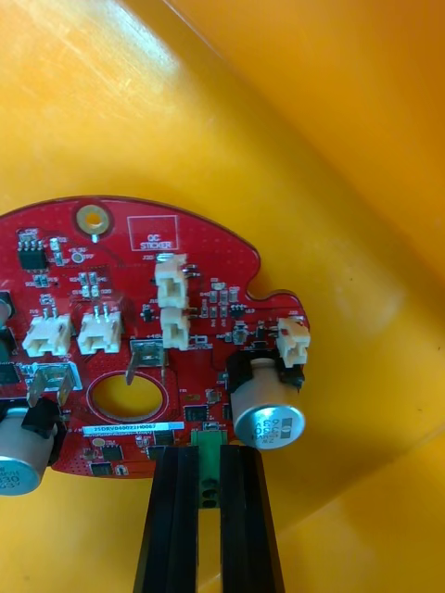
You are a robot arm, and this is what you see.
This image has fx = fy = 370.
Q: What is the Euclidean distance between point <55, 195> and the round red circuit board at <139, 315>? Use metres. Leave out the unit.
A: 0.034
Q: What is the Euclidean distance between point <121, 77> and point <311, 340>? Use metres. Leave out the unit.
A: 0.077
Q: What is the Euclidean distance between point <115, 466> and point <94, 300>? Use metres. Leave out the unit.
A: 0.058
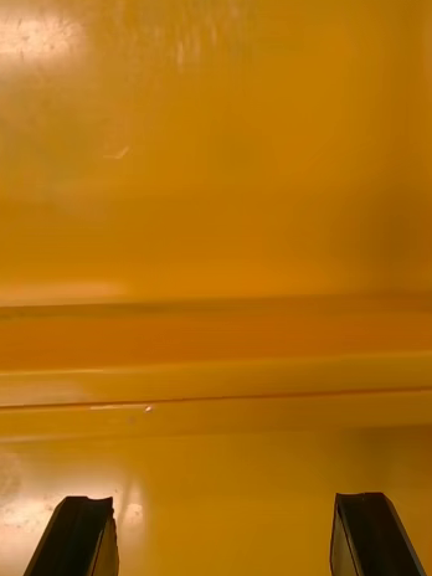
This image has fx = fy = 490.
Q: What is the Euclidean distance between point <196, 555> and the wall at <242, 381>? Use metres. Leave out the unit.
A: 0.159
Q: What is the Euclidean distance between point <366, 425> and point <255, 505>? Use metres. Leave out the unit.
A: 0.117
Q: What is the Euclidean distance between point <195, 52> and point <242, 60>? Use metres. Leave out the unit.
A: 0.021
